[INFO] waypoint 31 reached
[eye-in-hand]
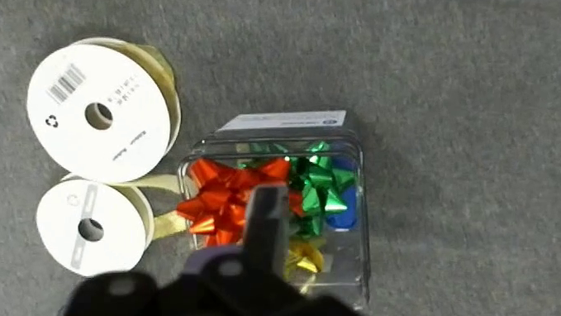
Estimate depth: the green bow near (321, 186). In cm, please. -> 35.4 cm
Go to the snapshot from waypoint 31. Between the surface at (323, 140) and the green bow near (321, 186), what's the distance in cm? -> 2.7 cm
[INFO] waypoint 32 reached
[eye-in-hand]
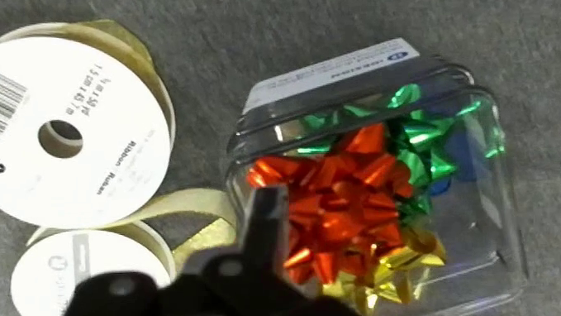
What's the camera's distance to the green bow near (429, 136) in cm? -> 23.9 cm
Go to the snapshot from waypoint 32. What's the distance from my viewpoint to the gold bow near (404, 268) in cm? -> 25.1 cm
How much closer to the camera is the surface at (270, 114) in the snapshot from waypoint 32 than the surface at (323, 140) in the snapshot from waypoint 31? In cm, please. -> 10.3 cm
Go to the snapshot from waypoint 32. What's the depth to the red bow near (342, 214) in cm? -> 22.9 cm
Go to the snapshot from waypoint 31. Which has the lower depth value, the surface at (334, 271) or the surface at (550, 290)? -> the surface at (334, 271)
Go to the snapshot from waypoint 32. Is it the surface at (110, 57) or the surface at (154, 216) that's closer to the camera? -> the surface at (110, 57)
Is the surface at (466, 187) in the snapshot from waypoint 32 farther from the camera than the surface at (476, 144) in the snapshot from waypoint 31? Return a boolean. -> false
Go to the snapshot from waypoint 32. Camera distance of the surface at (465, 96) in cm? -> 22.5 cm
